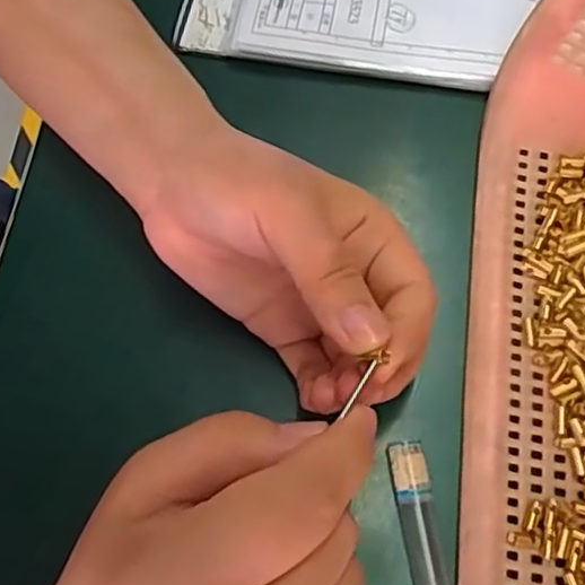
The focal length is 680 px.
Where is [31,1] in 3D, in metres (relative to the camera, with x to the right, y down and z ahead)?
(-0.105, -0.117, 0.276)

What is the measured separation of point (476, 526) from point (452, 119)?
182mm

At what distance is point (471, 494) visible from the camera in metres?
0.242

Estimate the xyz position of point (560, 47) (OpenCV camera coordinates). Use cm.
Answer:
(10.8, -9.8, 26.8)

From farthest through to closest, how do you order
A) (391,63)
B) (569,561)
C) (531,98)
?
(391,63), (531,98), (569,561)

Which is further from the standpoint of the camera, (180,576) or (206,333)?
(206,333)

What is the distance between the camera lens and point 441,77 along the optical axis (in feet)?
1.014

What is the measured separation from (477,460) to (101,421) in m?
0.155

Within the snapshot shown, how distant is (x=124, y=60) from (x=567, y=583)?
24.5cm

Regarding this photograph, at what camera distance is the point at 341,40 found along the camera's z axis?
12.38 inches

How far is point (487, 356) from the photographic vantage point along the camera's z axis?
0.257 metres

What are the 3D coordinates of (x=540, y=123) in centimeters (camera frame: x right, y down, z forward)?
(10.5, -7.1, 28.2)

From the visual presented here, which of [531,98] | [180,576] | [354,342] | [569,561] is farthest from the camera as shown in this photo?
[531,98]

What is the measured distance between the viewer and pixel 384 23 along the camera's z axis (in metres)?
0.318

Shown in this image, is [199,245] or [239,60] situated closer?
[199,245]

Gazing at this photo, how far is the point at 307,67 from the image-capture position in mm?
319

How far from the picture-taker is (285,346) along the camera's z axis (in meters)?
0.260

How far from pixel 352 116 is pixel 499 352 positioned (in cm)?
13.7

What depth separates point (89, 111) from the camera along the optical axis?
0.261 meters

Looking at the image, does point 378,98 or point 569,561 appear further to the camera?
point 378,98

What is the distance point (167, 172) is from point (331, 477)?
0.123 meters

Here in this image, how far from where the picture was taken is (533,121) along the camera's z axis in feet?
0.925

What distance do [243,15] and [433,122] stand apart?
104 mm
